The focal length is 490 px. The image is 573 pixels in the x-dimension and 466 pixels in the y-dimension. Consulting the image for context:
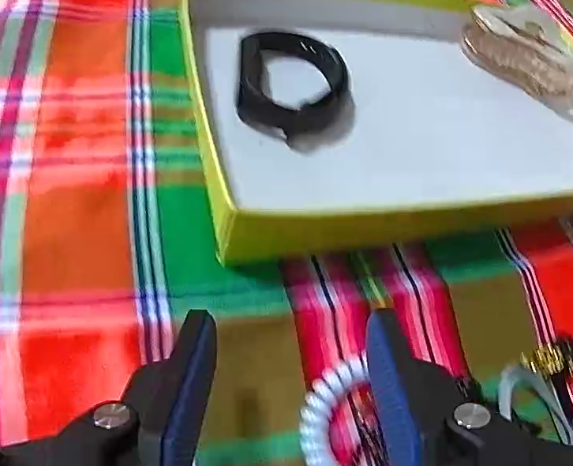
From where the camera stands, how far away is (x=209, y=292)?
6.57 inches

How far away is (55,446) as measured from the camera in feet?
0.227

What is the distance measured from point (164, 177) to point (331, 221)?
7.1cm

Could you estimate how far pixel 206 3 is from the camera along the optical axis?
0.233 metres

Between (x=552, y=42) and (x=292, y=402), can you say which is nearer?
(x=292, y=402)

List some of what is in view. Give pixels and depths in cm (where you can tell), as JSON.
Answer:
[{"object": "black band", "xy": [293, 81]}, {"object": "plaid cloth", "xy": [20, 208], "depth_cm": 16.3}, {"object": "pale blue spiral hair tie", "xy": [348, 437]}, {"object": "shallow yellow-green box", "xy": [423, 219], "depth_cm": 17.9}]

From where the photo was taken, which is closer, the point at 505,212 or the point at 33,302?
the point at 33,302

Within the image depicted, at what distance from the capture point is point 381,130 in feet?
0.751

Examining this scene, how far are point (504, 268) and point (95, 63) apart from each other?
21.3 centimetres

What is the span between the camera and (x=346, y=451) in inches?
5.96

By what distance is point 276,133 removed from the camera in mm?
212

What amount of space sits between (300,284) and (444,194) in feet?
0.287

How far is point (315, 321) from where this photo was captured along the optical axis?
171 millimetres

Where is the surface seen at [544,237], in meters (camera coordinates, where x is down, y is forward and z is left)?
(0.004, 0.223, -0.131)

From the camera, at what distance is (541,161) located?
0.251 metres

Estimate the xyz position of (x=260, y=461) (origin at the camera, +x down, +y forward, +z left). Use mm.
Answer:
(73, 143, 8)

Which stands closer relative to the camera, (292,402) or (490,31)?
(292,402)

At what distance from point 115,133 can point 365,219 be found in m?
0.109
